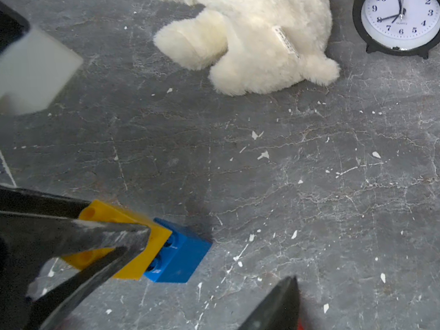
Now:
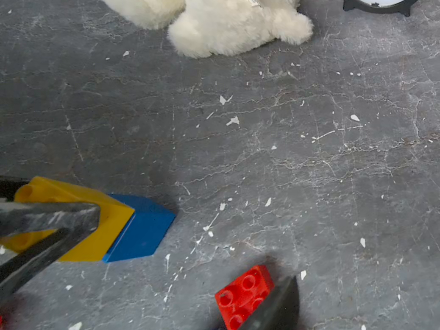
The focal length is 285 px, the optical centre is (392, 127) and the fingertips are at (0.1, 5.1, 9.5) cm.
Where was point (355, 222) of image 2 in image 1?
[376, 257]
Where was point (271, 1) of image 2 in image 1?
[305, 48]
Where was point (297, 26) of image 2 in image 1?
[326, 70]
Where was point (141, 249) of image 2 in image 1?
[176, 276]
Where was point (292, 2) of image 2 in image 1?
[322, 48]
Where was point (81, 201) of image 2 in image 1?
[136, 223]
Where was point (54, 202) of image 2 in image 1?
[116, 222]
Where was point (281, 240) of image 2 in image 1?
[305, 273]
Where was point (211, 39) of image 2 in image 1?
[248, 80]
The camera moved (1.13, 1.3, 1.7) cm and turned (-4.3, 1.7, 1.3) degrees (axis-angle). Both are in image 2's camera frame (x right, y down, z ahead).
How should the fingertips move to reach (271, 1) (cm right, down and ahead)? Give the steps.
Same point in image 1: (305, 48)
Lens distortion: small, but non-square pixels can throw off triangulation
Estimated depth ≈ 23.7 cm
Right of the camera ≈ -10.0 cm
Down from the camera ≈ -9.8 cm
Offset = (right, down, depth) - fingertips = (-10.0, -9.8, 23.7) - (0.1, 5.1, 9.5) = (-10.1, -14.9, 14.2) cm
Between the fingers? no
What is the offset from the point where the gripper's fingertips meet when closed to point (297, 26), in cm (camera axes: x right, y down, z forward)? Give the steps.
Same point in image 1: (326, 70)
Lens distortion: small, but non-square pixels can throw off triangulation
Estimated depth ≈ 25.9 cm
Right of the camera ≈ -8.6 cm
Down from the camera ≈ -8.6 cm
Offset = (right, down, depth) - fingertips = (-8.6, -8.6, 25.9) - (0.1, 5.1, 9.5) = (-8.7, -13.7, 16.4) cm
Between the fingers? no
